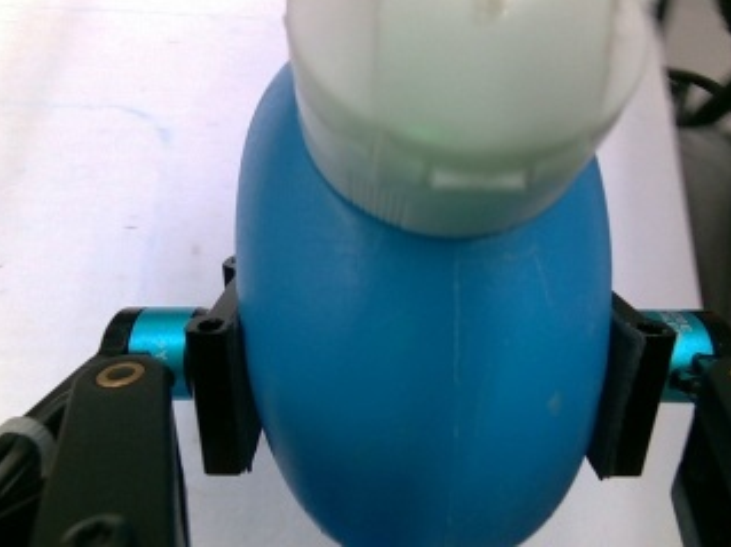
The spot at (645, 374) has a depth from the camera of 0.08 metres.
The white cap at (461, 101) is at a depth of 0.06 metres.
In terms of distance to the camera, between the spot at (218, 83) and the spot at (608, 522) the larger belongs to the spot at (218, 83).
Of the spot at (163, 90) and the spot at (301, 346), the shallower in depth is the spot at (301, 346).
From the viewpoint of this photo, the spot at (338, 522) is 0.08 metres away.
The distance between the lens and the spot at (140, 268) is 0.27 metres.
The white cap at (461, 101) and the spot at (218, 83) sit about 0.28 metres from each other.
